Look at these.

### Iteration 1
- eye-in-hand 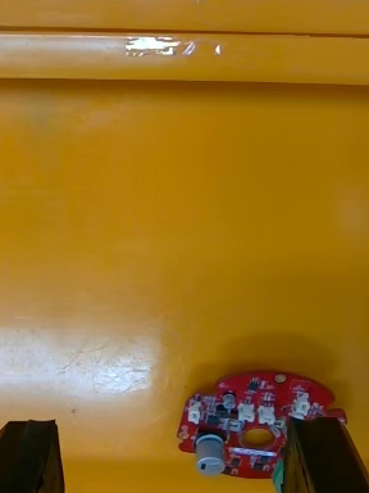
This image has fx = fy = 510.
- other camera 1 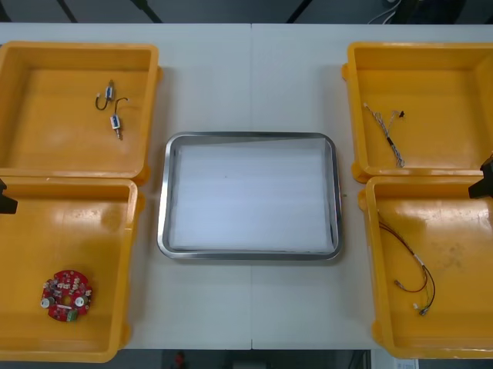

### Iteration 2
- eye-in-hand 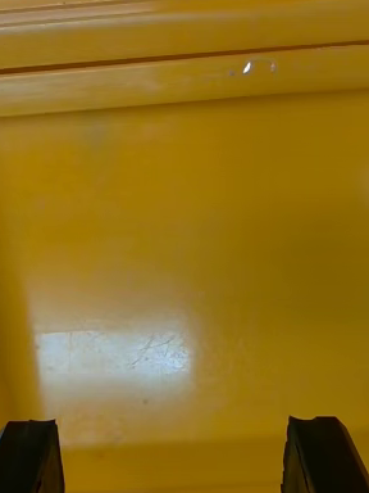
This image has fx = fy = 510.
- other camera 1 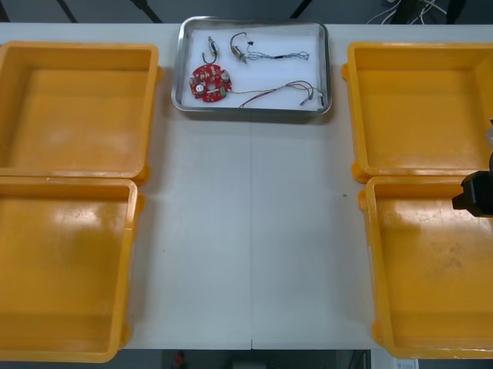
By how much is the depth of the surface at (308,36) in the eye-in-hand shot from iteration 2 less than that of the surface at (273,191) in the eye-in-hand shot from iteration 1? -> 0.077 m
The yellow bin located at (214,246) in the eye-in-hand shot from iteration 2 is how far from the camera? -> 0.275 m
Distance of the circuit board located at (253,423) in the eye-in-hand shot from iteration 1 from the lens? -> 0.288 m
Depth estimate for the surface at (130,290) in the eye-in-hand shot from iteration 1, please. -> 0.268 m
